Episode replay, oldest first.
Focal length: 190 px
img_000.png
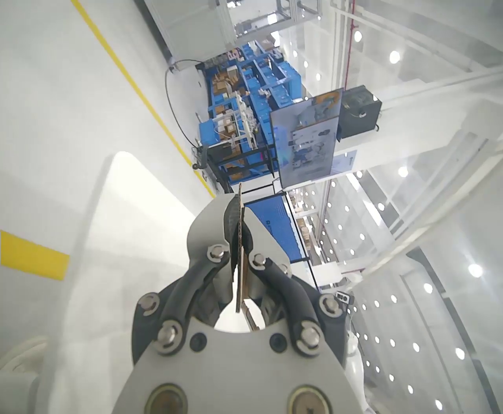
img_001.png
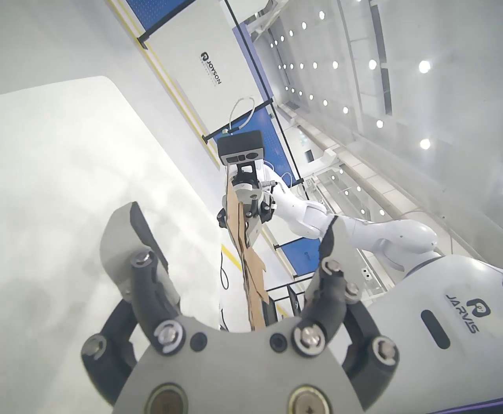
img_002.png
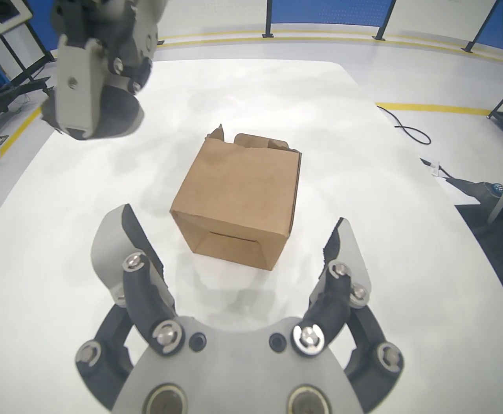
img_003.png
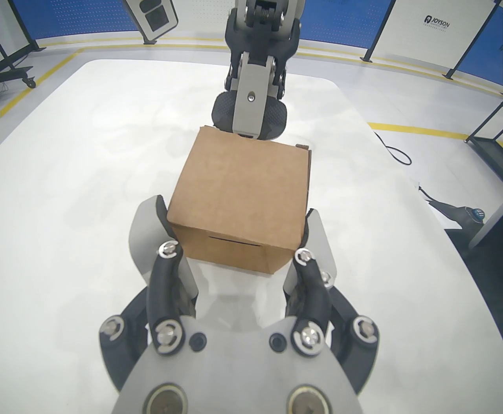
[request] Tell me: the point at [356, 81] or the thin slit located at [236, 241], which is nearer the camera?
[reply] The thin slit located at [236, 241]
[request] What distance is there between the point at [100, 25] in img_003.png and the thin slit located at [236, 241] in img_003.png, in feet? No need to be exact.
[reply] 11 feet
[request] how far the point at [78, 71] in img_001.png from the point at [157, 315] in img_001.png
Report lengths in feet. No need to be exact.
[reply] 6 feet
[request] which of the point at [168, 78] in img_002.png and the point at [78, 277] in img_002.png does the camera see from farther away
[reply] The point at [168, 78] in img_002.png
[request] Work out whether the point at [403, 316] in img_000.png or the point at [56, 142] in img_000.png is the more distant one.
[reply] The point at [403, 316] in img_000.png
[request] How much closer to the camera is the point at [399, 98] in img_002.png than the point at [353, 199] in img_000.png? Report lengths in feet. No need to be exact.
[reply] 14 feet
